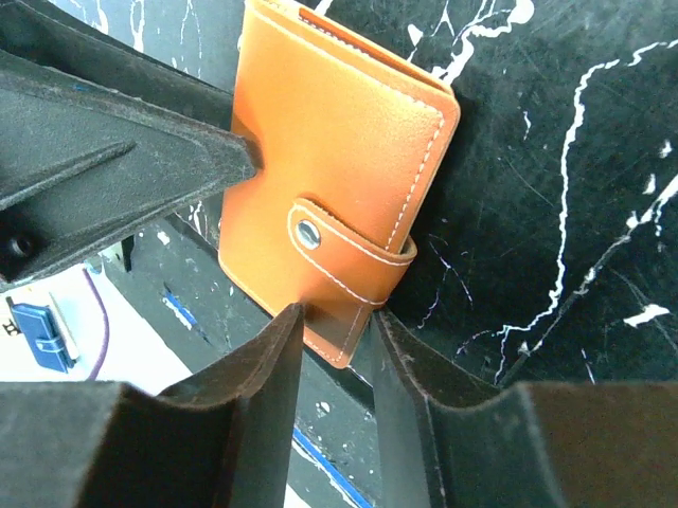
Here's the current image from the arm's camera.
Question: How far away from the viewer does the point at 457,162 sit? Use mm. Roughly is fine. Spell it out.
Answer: One hundred eleven millimetres

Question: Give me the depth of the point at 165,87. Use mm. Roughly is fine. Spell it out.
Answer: One hundred forty-one millimetres

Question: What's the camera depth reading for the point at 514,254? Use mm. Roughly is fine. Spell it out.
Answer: One hundred ten millimetres

